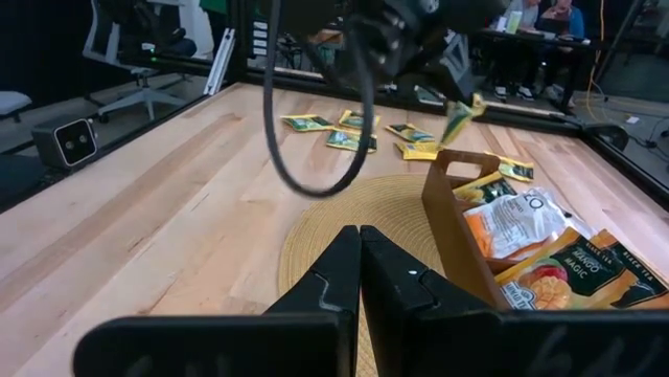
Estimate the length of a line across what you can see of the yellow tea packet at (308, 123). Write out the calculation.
True span ~ 7.8 cm
Edge pixels: (285, 123), (330, 123)
Apparent span = 330 - 285 = 45 px
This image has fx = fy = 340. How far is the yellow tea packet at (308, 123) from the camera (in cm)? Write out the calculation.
Distance from the camera = focal length * true span / apparent span = 340 * 7.8 / 45 = 58.9 cm
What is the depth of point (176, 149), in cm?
44.9
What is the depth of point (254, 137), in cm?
50.7
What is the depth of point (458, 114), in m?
0.333
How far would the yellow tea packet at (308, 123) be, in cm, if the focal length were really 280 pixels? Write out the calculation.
Distance from the camera = focal length * true span / apparent span = 280 * 7.8 / 45 = 48.5 cm
